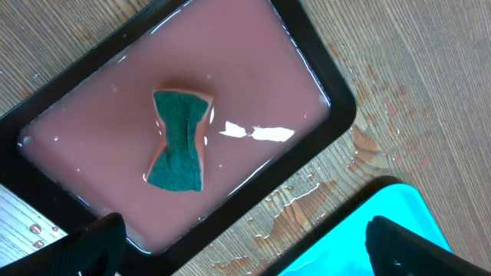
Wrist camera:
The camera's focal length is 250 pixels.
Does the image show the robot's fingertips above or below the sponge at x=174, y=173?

below

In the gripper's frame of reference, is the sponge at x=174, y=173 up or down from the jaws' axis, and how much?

down 5.4 centimeters

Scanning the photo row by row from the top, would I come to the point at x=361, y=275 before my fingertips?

nope

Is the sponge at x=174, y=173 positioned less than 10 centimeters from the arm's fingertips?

nope

